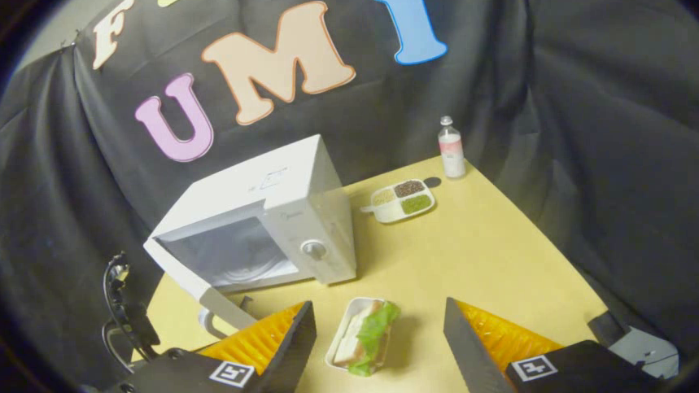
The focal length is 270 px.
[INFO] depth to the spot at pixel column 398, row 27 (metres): 0.556
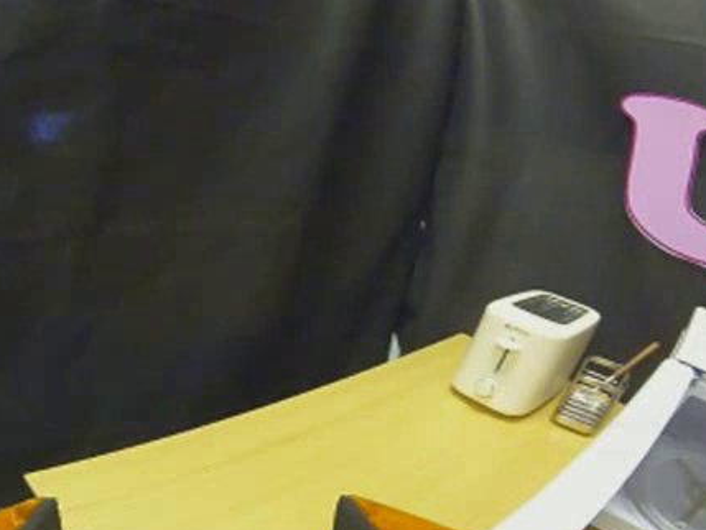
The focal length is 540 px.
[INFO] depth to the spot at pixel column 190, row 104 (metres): 0.580
